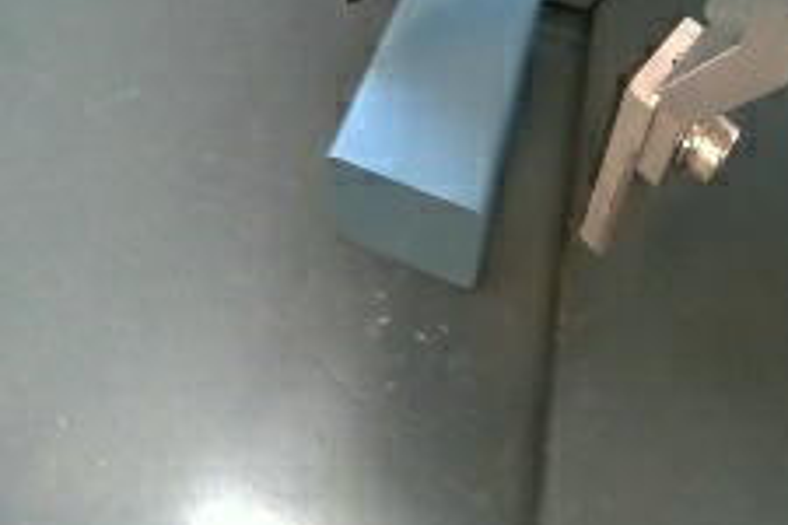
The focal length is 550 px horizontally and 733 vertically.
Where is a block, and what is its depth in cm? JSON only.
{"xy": [418, 152], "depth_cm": 16.7}
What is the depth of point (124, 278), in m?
0.176
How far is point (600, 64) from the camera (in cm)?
21.8
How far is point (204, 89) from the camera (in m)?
0.218
